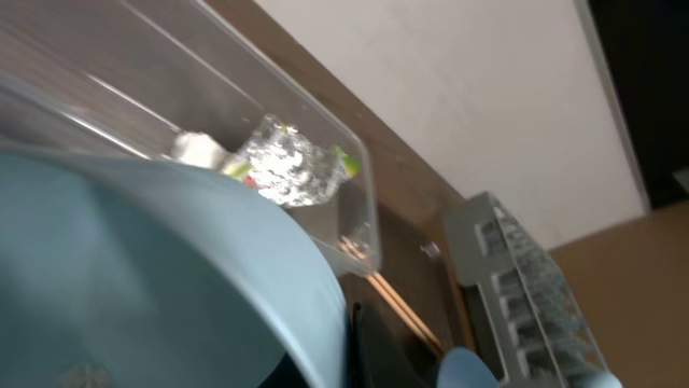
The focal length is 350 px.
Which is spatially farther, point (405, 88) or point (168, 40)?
point (405, 88)

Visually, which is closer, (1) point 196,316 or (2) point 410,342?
(1) point 196,316

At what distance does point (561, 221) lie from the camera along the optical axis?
40.27 inches

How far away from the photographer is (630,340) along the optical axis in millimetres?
920

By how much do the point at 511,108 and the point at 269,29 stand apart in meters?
0.474

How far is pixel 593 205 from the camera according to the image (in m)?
0.975

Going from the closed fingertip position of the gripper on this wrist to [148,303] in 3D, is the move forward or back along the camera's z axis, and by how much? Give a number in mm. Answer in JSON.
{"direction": "forward", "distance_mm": 22}

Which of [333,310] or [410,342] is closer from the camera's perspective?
[333,310]

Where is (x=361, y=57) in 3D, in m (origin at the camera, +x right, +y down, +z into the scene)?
(0.023, -0.224, 0.573)

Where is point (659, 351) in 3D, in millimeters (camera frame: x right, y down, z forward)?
(788, 397, 875)

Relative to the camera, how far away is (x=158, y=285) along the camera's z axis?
116 mm

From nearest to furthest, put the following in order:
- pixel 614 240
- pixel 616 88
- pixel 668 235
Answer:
pixel 616 88, pixel 668 235, pixel 614 240

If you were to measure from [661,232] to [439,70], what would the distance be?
2.932 feet

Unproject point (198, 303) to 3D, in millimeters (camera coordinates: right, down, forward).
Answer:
(-49, 36, 116)

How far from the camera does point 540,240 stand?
1.103 m

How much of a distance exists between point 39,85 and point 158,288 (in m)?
0.188

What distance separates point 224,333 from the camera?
11.6 cm

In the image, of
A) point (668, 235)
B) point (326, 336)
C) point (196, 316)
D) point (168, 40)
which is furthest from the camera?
point (668, 235)

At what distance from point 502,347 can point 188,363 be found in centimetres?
51.2

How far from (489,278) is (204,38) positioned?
53.0 cm

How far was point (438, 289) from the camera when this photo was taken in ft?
1.703

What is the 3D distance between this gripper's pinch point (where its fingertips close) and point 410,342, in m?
0.334

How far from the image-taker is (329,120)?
277mm

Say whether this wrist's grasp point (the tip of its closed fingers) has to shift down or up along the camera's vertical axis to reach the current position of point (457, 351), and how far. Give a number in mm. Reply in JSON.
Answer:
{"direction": "down", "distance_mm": 136}

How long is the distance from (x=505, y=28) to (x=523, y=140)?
278mm

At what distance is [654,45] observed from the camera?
614 mm

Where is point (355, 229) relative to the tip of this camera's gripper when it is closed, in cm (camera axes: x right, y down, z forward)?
(0.7, -0.8, 16.6)
